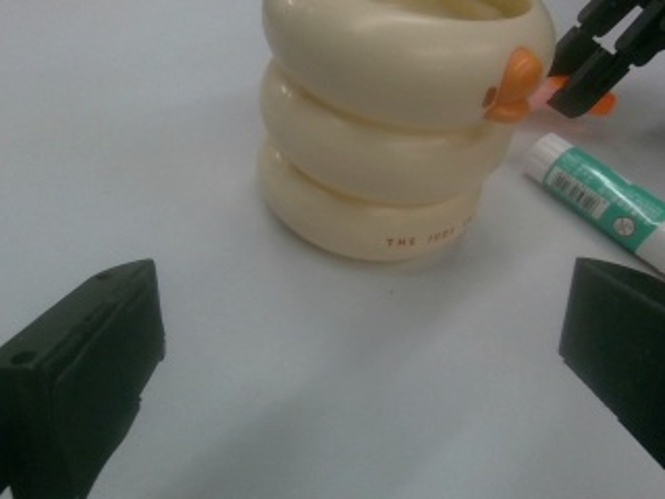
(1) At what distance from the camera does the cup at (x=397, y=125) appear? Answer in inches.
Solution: 5.6in
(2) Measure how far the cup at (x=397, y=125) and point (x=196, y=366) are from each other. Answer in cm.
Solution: 10.5cm
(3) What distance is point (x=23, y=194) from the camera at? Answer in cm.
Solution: 19.3cm
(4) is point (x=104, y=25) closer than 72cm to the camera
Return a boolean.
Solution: true
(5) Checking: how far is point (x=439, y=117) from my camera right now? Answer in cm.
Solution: 13.8cm
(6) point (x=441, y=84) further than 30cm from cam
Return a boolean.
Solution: false
